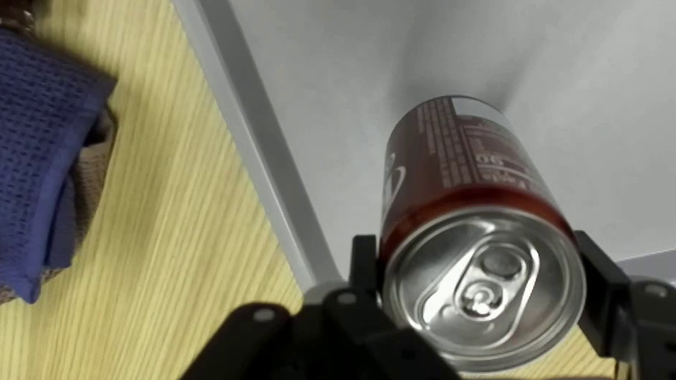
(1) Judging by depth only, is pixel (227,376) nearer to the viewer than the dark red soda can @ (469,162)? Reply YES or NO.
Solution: YES
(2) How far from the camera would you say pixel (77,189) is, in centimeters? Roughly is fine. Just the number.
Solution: 29
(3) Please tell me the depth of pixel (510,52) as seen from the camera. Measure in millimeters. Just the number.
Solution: 246
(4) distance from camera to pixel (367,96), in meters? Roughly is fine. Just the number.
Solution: 0.27
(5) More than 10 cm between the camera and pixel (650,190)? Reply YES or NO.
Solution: YES
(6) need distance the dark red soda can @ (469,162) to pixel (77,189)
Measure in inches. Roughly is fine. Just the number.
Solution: 9
